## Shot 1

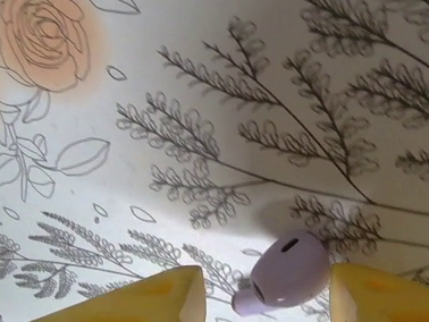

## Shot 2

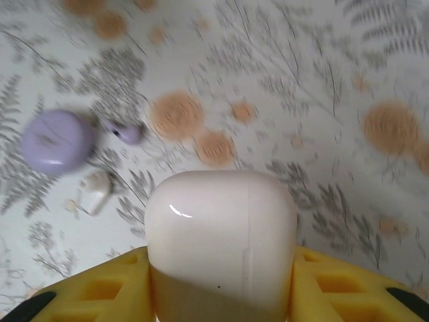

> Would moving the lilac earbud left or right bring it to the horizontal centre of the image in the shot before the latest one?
Left.
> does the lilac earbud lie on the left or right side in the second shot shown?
Left.
